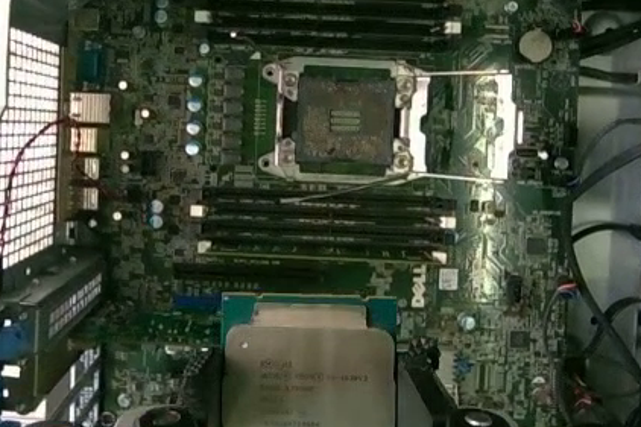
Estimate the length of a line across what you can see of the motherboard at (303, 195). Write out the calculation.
Actual size ≈ 29.6 cm
Edge pixels: (72, 185), (557, 207)
Apparent size = √((557 - 72)² + (207 - 185)²) = 485 px
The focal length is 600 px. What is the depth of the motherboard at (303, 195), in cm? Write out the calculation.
Distance = focal length × actual size / apparent size = 600 × 29.6 / 485 = 36.6 cm
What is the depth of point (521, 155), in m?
0.36
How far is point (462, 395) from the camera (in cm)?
37.2
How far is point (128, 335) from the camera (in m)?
0.31
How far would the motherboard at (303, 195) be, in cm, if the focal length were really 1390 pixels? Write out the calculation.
Distance = focal length × actual size / apparent size = 1390 × 29.6 / 485 = 84.8 cm
